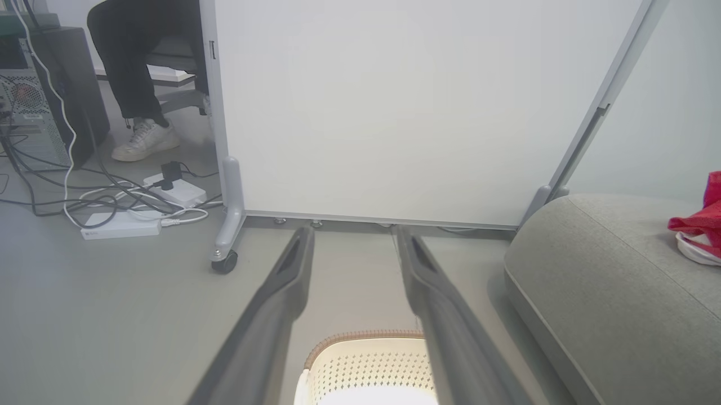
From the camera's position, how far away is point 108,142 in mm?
1158

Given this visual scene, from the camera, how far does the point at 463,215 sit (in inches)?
34.25

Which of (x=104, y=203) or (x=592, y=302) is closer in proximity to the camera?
(x=592, y=302)

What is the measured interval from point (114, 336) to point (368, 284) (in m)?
0.53

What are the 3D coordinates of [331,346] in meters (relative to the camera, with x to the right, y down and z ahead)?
(-0.040, 0.223, 0.401)

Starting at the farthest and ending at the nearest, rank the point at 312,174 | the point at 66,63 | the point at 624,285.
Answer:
the point at 66,63 → the point at 312,174 → the point at 624,285

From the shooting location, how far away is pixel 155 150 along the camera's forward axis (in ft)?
3.82

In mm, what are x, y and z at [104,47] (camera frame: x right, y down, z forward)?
(-828, -483, 850)

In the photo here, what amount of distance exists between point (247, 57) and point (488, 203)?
0.77 meters

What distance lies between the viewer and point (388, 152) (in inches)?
28.30

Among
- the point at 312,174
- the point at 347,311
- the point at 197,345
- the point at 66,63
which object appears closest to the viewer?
the point at 197,345

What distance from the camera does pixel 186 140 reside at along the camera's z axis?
1304mm

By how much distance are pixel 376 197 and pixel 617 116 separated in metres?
0.71

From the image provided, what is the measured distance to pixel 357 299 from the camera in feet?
2.15

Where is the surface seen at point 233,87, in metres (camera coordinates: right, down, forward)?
(-0.270, -0.233, 0.589)

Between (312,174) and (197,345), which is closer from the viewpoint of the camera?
(197,345)

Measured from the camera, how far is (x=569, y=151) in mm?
780

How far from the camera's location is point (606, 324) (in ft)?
1.35

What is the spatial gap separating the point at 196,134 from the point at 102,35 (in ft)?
1.93

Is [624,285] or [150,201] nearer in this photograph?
[624,285]

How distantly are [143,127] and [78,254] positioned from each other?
659 mm

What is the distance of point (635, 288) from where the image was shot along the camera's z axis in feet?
1.26

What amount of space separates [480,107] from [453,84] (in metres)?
0.10
